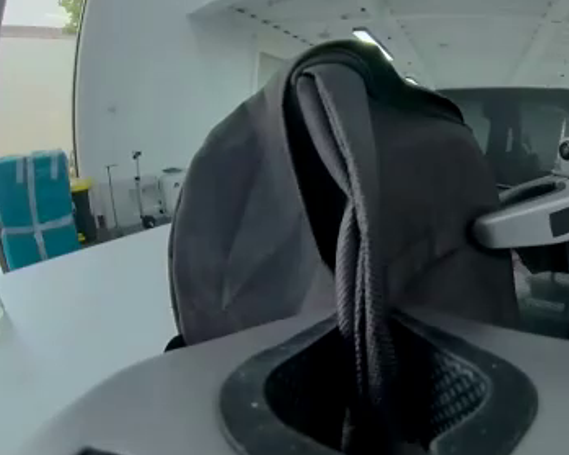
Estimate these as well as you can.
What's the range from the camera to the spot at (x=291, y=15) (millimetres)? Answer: 2744 mm
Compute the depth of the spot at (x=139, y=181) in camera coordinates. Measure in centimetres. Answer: 245 cm
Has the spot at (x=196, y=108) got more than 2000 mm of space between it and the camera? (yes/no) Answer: yes
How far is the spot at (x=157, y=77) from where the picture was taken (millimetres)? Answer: 2519 mm
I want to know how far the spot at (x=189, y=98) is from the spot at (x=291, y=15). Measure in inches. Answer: 71 in
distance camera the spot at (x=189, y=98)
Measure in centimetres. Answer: 288 cm
